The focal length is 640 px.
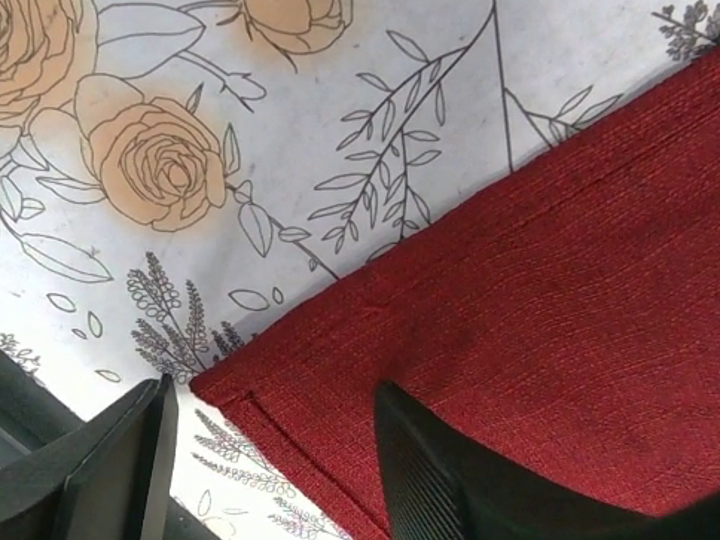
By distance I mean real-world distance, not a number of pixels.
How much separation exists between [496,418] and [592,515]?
0.083m

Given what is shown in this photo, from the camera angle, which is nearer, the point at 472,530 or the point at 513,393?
the point at 472,530

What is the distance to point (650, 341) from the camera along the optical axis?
14.8 cm

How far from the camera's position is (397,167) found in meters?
0.128

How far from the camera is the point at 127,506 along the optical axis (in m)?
0.095

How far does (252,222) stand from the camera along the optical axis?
5.13 inches

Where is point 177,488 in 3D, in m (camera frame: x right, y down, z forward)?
(-0.048, 0.058, 0.162)

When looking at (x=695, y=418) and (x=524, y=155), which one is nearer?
(x=524, y=155)

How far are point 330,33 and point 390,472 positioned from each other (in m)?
0.081

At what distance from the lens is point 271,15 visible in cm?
11.4

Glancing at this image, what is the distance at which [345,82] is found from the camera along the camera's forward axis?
120 millimetres

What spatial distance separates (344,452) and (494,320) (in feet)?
0.166

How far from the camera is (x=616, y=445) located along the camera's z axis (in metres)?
0.160

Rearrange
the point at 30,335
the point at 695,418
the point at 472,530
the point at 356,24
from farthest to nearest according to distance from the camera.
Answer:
the point at 695,418 → the point at 30,335 → the point at 356,24 → the point at 472,530

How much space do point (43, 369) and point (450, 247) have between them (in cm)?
9.7

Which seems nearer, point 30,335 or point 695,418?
point 30,335

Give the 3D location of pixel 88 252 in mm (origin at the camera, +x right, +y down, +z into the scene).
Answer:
(-58, -4, 131)

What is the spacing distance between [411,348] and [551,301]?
3.1 cm

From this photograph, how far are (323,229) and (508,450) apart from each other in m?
0.074

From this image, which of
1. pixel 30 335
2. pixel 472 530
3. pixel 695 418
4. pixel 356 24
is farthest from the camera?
pixel 695 418

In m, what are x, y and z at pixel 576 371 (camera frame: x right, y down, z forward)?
(0.048, 0.023, 0.150)

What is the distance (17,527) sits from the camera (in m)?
0.057

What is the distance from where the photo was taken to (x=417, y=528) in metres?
0.095
